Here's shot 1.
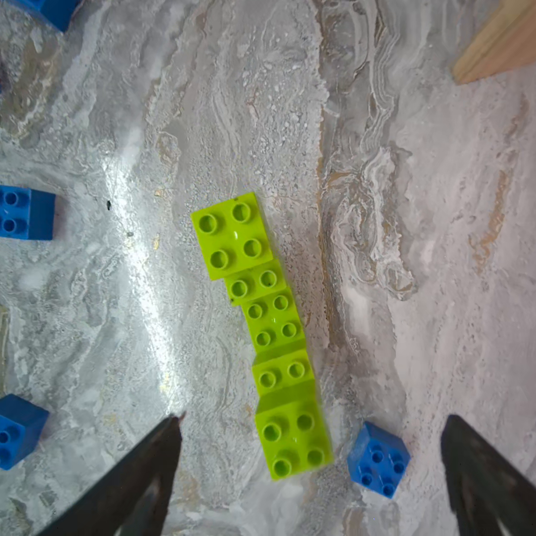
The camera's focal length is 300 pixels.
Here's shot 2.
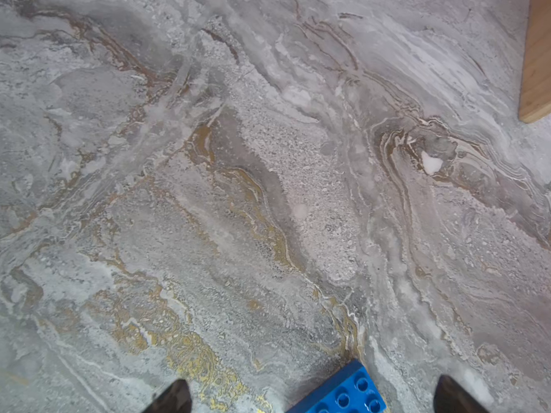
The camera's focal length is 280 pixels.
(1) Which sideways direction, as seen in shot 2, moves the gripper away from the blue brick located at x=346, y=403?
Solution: left
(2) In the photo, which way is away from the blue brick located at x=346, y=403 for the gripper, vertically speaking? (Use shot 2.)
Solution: up
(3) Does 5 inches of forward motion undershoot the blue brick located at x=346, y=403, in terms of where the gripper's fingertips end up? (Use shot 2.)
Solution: No.
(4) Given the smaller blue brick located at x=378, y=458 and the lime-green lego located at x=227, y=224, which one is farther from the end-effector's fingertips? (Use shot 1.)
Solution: smaller blue brick
